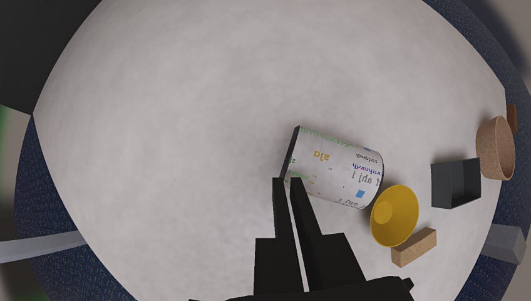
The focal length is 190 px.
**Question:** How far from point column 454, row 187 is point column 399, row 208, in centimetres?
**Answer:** 15.8 cm

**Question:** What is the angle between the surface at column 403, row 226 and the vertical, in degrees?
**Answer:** 33 degrees

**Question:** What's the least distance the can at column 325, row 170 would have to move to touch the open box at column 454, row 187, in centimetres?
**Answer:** 14.1 cm

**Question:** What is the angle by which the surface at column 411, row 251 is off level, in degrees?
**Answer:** 0 degrees

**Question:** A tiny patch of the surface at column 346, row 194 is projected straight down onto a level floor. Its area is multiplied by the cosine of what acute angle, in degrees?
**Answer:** 41 degrees

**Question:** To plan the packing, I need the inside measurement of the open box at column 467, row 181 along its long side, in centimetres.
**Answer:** 10.6 cm

